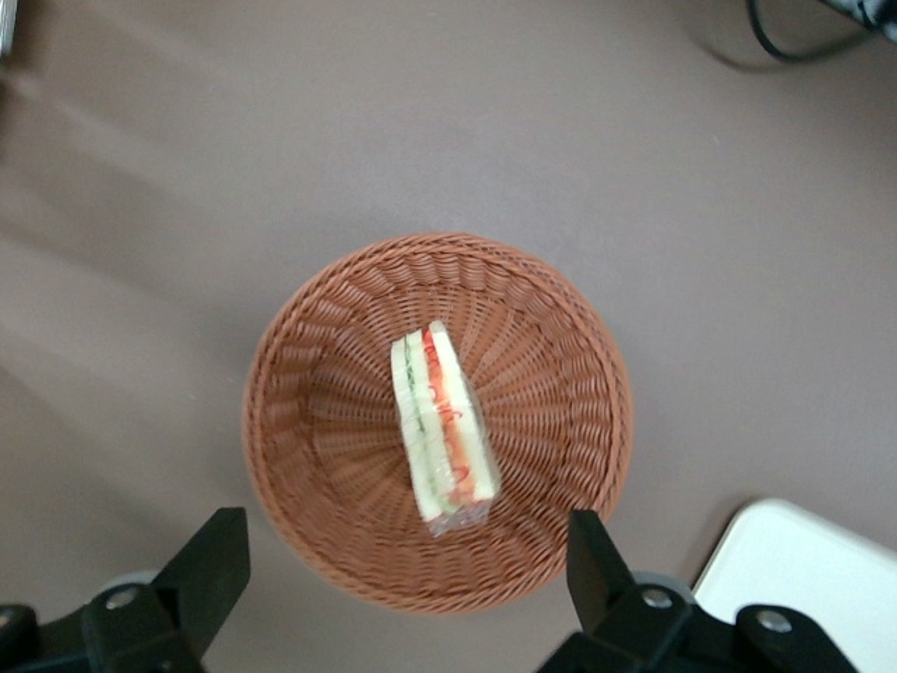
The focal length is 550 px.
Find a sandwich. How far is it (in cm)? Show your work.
Position in the image: (442, 428)
Edge pixels: (403, 437), (481, 417)
Apparent size = sqrt((481 - 403)^2 + (437 - 417)^2) = 81 px
True size ≈ 5.5 cm
Depth = focal length * true size / apparent size = 550 * 5.5 / 81 = 37.3 cm
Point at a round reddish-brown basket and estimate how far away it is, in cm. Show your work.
Position in the image: (310, 421)
Edge pixels: (244, 423), (631, 423)
Apparent size = 631 - 244 = 387 px
True size ≈ 28.9 cm
Depth = focal length * true size / apparent size = 550 * 28.9 / 387 = 41.1 cm
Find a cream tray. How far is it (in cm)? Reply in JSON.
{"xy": [813, 575], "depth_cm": 47.0}
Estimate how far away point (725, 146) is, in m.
0.440
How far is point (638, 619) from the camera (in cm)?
9.8
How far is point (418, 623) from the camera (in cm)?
47.8
